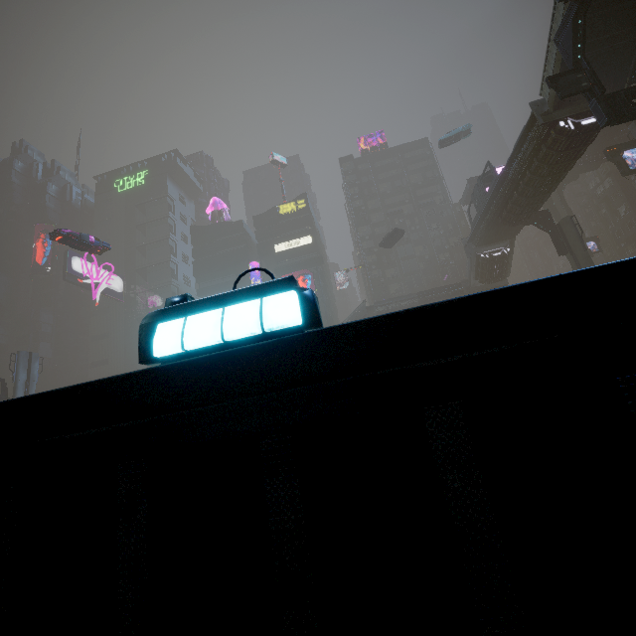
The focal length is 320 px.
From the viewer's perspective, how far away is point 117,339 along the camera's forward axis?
70.1m

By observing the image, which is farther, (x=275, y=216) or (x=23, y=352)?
(x=275, y=216)

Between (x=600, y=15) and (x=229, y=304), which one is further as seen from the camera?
(x=600, y=15)

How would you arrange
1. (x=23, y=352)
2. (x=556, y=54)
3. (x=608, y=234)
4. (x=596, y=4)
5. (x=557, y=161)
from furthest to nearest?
(x=608, y=234)
(x=23, y=352)
(x=557, y=161)
(x=556, y=54)
(x=596, y=4)

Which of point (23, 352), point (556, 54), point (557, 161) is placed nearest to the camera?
point (556, 54)

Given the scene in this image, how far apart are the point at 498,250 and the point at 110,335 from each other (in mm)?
76035

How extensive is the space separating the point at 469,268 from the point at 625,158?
56.3 ft

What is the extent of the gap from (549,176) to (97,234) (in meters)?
91.7

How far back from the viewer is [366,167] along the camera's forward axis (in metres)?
64.3

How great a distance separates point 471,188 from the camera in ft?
152

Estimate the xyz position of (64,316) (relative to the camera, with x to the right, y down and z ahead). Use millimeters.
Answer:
(-59683, -350, 74750)

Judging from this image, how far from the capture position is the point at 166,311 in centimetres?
233

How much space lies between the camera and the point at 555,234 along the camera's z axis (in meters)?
30.7

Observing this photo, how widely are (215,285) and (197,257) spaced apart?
8.04 m

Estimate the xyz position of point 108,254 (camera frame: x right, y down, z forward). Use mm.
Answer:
(-50569, -15255, 76875)

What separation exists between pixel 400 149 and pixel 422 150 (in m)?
4.41

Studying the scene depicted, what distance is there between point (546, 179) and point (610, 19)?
9.37m

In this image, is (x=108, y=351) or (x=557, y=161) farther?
(x=108, y=351)

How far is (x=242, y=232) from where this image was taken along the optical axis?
6694cm

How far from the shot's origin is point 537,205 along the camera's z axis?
28672mm

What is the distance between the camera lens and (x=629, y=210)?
5553cm

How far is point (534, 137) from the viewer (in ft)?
73.9

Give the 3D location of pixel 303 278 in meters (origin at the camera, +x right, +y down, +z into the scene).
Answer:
(-2.63, -7.16, 57.97)
